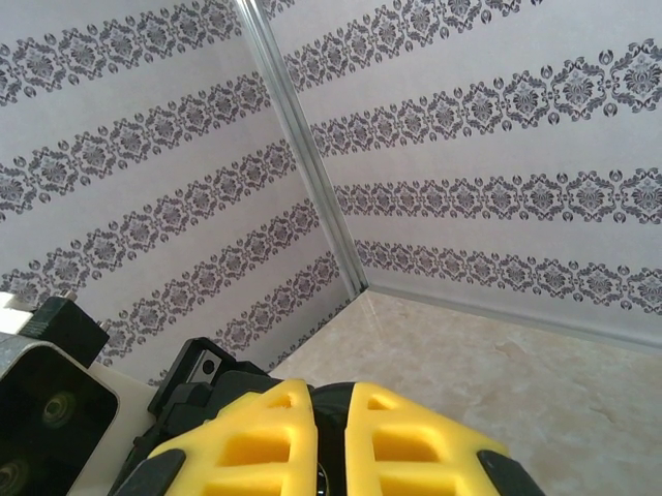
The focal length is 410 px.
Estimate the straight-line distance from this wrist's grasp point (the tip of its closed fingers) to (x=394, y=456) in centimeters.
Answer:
2.4

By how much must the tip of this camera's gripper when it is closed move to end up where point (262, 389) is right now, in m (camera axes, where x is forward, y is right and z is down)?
(0.045, -0.024, 0.011)

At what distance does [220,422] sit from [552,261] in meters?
0.63

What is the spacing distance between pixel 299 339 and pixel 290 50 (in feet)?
1.94

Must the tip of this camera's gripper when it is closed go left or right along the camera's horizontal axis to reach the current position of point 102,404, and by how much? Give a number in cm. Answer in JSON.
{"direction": "left", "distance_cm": 7.0}

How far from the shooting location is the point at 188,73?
699 millimetres

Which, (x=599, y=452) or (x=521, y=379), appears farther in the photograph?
(x=521, y=379)

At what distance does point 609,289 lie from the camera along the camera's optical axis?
55.2 centimetres

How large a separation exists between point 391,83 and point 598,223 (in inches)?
14.09

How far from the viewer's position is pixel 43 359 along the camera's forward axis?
105 millimetres

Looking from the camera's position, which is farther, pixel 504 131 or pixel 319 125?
pixel 319 125

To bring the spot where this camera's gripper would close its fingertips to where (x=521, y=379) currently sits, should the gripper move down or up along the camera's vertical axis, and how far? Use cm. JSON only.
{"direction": "down", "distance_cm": 14.0}

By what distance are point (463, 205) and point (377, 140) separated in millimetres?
191

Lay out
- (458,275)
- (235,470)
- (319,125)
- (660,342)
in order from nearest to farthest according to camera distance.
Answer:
(235,470) → (660,342) → (458,275) → (319,125)

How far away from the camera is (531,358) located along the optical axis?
1.904 feet

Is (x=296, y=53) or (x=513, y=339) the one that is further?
(x=296, y=53)

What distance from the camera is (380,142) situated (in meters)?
0.72

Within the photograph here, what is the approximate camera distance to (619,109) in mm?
441

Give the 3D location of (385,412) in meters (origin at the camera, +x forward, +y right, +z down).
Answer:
(0.076, 0.010, 0.030)

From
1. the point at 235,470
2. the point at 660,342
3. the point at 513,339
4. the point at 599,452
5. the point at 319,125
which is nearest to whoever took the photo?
the point at 235,470

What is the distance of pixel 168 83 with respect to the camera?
0.68 meters

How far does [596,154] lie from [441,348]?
0.36 metres

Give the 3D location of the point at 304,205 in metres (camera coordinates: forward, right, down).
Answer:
(0.879, -0.057, -0.102)

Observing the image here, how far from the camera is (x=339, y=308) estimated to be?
97.0cm

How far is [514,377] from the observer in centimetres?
56.2

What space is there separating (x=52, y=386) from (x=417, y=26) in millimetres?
601

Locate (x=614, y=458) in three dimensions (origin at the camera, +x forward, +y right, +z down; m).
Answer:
(0.424, 0.299, 0.217)
